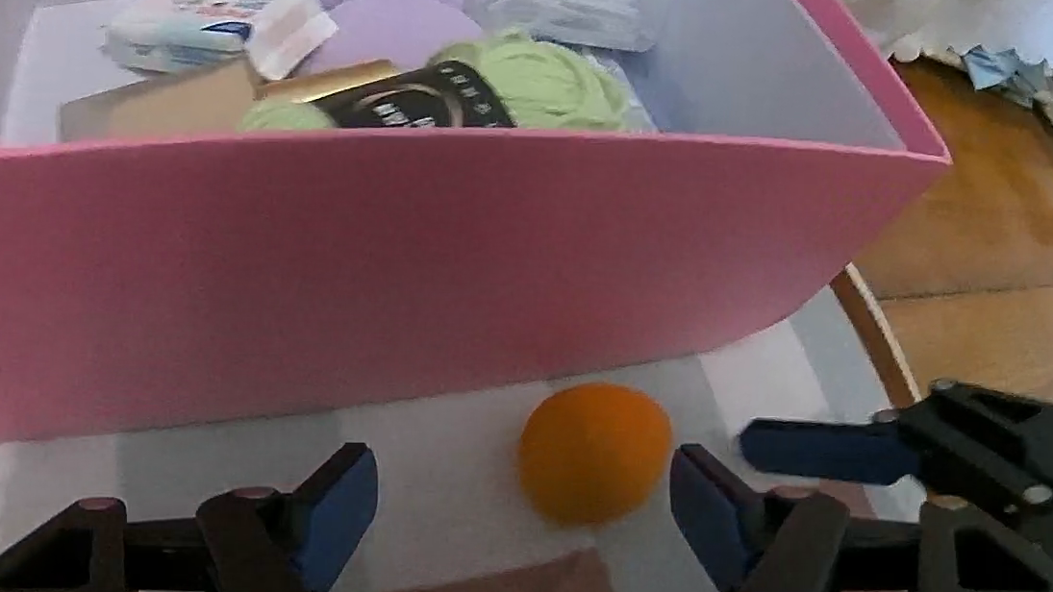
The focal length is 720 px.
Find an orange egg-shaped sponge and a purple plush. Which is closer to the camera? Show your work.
Orange egg-shaped sponge: pixel (594, 450), depth ≈ 18.0 cm
Purple plush: pixel (396, 3), depth ≈ 24.8 cm
Compare the depths: 18.0 < 24.8
Closer: orange egg-shaped sponge
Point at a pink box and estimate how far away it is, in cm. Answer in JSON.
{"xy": [43, 284], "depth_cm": 11.0}
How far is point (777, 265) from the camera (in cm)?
20.3
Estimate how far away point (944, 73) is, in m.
0.554
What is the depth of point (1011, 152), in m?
0.522
